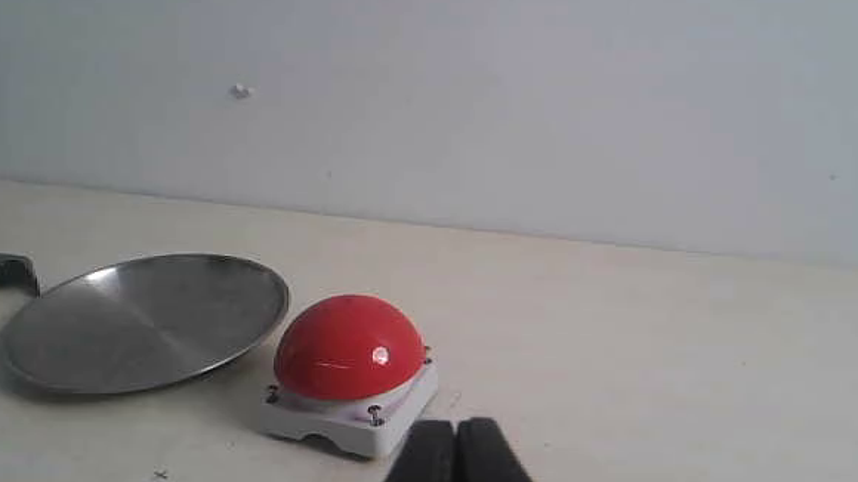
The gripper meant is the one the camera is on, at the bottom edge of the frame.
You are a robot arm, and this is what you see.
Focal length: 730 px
lateral move to align with the button at pixel [348, 365] ... Left 53 mm.
TCP approach distance the button at pixel [348, 365] ... 260 mm.
